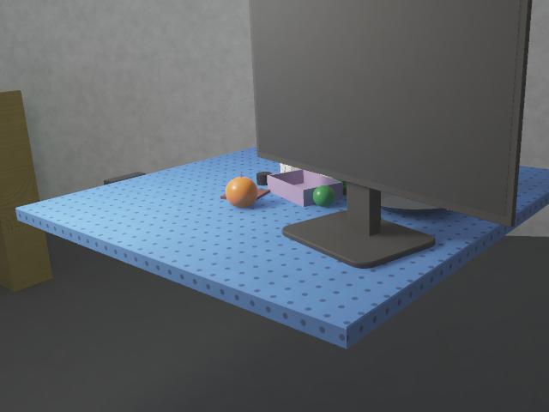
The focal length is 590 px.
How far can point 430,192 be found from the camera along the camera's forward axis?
2.668 feet

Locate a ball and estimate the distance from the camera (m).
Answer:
[323,196], 1.128 m

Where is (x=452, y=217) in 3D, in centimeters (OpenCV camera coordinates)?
(32.1, 2.1, 105.6)

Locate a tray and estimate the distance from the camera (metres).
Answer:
(302, 182), 1.320 metres

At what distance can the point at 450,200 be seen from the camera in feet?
2.58

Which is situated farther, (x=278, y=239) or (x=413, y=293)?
(x=278, y=239)

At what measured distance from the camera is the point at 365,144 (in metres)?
0.90

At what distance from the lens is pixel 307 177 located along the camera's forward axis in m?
1.30

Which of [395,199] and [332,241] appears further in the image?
[395,199]

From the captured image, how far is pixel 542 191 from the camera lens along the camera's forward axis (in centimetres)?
118.3

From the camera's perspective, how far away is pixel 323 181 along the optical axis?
4.089 feet

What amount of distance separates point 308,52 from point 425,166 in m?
0.30

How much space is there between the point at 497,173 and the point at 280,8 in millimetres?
499

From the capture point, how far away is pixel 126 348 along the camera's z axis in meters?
2.46

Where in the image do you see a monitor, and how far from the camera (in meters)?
(393, 111), 0.840 meters

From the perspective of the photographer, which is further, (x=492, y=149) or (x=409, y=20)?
(x=409, y=20)

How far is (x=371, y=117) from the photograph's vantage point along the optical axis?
0.88 metres

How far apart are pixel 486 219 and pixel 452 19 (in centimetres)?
25.3

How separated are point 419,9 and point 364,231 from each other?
0.36 metres

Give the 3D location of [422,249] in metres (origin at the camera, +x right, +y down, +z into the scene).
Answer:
(0.229, 0.067, 0.909)
